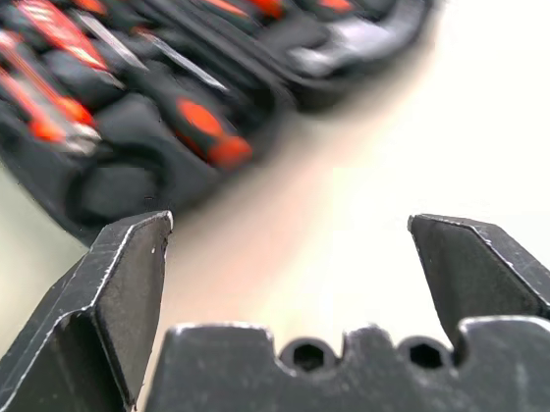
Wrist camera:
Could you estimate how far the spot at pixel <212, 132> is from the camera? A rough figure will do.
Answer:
I'd estimate 212 millimetres.
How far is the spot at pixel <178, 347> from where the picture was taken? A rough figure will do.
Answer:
49 millimetres or so.
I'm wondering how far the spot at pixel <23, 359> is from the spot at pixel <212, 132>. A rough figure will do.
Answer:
About 172 millimetres, straight-line.
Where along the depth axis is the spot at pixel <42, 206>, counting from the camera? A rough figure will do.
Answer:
Maybe 182 millimetres.
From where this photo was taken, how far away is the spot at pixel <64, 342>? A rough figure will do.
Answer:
54 millimetres, roughly.
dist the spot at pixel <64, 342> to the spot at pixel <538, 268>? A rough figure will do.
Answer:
About 75 millimetres.
